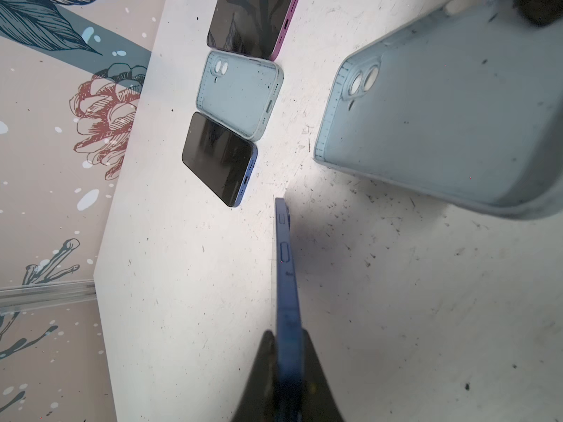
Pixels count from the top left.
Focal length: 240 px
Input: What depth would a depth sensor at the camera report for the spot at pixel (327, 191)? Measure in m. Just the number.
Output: 0.19
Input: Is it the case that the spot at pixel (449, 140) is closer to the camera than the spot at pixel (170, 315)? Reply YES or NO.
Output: YES
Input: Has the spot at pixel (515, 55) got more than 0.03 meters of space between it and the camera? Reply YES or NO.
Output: YES
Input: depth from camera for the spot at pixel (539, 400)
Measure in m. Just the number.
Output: 0.11
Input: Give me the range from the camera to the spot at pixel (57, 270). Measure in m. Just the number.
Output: 0.65
